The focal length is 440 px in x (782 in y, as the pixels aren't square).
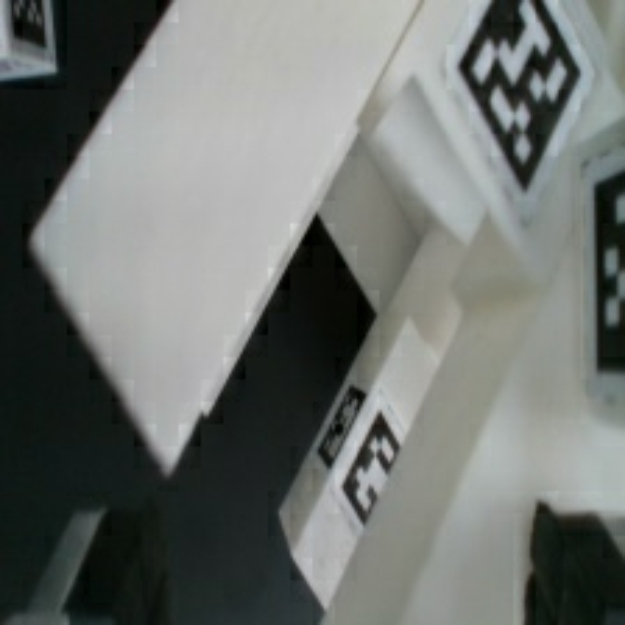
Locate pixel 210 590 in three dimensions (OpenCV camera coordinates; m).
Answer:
(-0.052, 0.078, 0.217)

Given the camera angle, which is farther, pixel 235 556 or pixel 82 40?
pixel 235 556

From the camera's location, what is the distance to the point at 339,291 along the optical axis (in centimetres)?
20.2

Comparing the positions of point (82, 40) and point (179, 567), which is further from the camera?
point (179, 567)

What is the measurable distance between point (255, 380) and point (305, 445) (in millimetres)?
30

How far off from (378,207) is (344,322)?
3.4cm

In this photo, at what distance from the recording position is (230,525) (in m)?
0.214

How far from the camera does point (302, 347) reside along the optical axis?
8.08 inches

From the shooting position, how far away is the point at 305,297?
20.2cm

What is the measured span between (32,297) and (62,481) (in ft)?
0.168

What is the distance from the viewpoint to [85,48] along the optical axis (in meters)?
0.187

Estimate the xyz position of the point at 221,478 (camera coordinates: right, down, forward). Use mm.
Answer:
(-46, 46, 212)

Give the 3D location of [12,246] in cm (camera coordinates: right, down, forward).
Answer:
(-13.8, -1.5, 20.0)

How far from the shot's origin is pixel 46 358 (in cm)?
20.4

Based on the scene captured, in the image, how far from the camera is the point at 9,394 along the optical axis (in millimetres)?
208

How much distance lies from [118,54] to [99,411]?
3.59 inches

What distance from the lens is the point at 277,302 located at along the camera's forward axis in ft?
0.667

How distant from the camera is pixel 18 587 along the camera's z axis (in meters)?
0.219

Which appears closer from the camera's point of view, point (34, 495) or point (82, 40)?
point (82, 40)

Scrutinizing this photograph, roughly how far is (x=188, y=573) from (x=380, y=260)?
0.126 m

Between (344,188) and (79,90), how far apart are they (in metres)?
0.116
